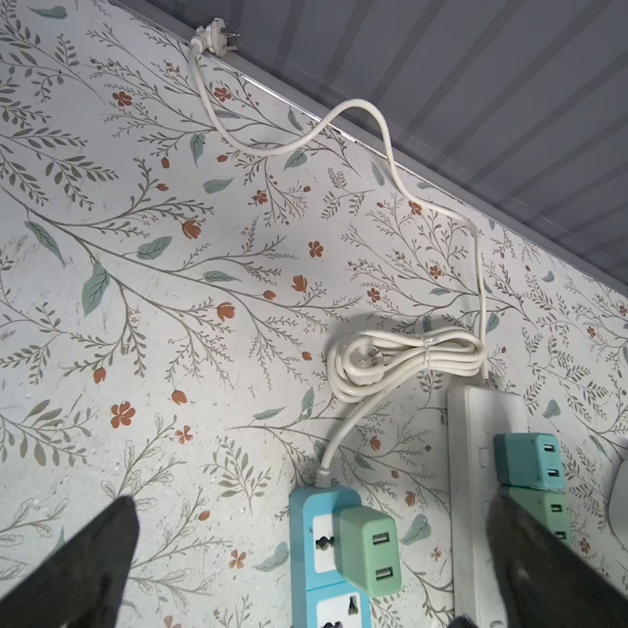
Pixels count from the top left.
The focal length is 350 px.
(1) Reading this image like a line of Arabic text, which would you reach first, the green adapter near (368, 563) or the power strip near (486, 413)?
Options: the green adapter | the power strip
Solution: the power strip
(2) Would the power strip need a longer hook than the green adapter to pull it in to the camera?
Options: no | yes
Solution: yes
(3) Fill the blank with left or right so the sentence is incorrect for the camera view: 'The gripper is not to the ___ of the plug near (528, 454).'
Options: left | right
Solution: left
(4) If this photo were rotated 360 degrees, which side would the power strip be on, right or left?
Options: left | right
Solution: right
(5) If the gripper must move toward the plug, should it shift left or right in the camera image?
Options: left | right
Solution: right
(6) First claim: the power strip is nearer the camera than the green adapter. Second claim: the green adapter is nearer the camera than the power strip. Which is false, the second claim or the first claim?
Options: the first claim | the second claim
Solution: the first claim
